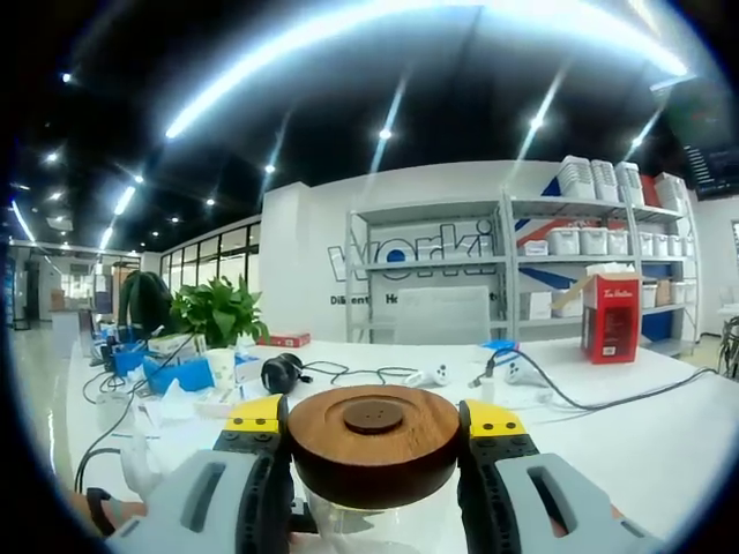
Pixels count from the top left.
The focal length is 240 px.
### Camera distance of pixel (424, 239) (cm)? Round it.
264 centimetres

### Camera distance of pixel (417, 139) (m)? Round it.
2.41 metres

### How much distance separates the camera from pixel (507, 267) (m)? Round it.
1.82 metres

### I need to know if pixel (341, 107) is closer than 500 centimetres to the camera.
yes

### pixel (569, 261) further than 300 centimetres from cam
no

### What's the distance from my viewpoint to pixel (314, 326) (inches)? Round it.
118 inches

